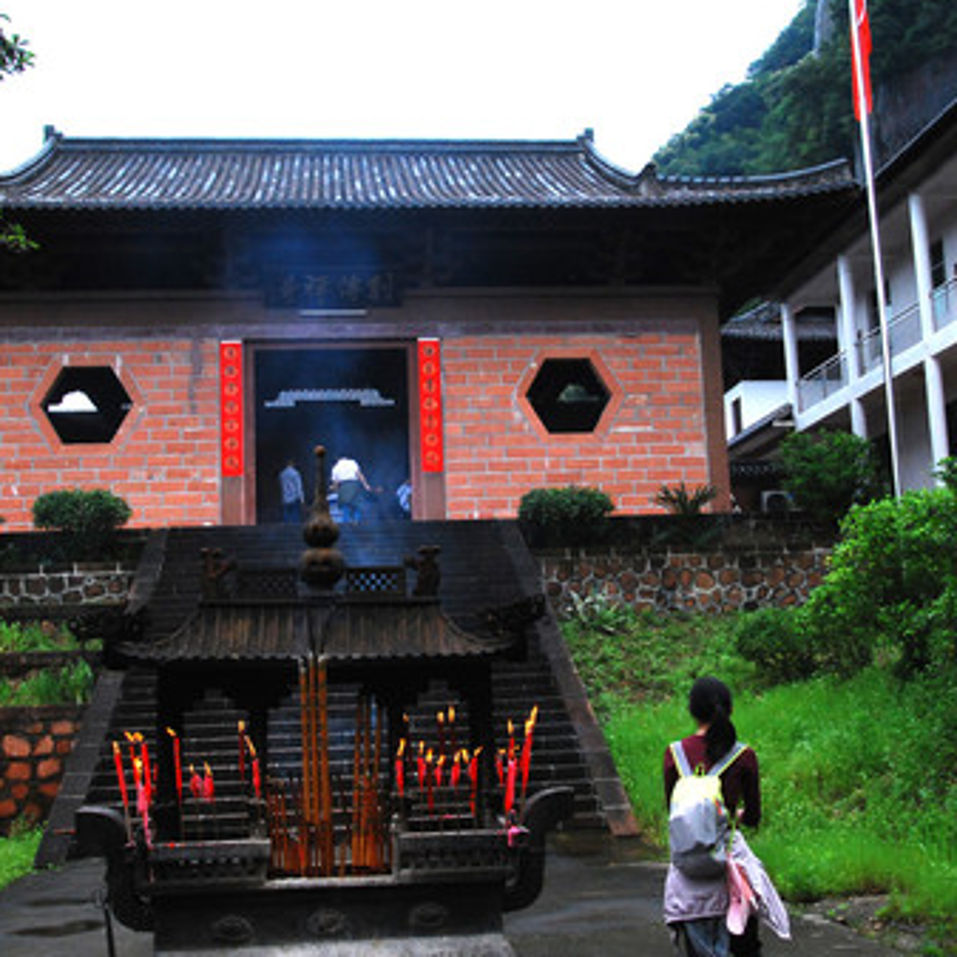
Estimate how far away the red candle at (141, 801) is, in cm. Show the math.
Opposite edges: (140, 759), (146, 842)
Physical size ≈ 33.9 cm
Size in the image = sqrt((146 - 140)^2 + (842 - 759)^2) = 83 px
Focal length ≈ 1340 px
Depth = focal length * physical size / size in the image = 1340 * 33.9 / 83 = 547.3 cm
